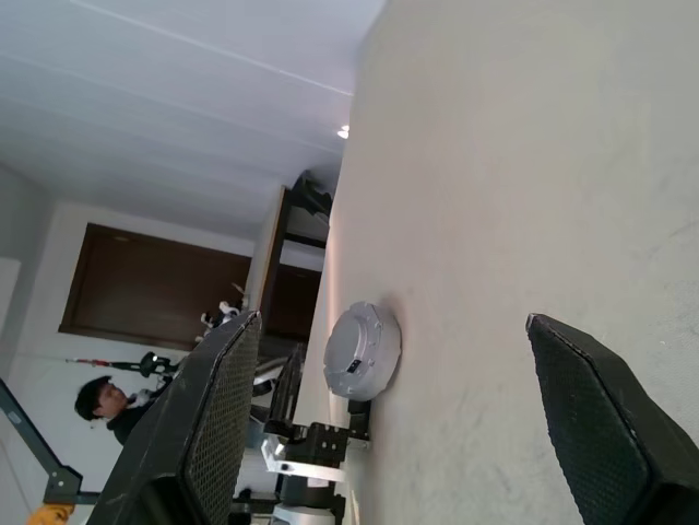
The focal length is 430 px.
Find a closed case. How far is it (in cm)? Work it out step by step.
Pixel: (363, 350)
Opposite edges: (344, 397), (381, 305)
Apparent size = sqrt((381 - 344)^2 + (397 - 305)^2) = 99 px
Physical size: about 9.0 cm
Depth = focal length * physical size / apparent size = 430 * 9.0 / 99 = 39.1 cm
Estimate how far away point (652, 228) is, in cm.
16.9
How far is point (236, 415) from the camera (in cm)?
8.5
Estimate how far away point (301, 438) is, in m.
0.371
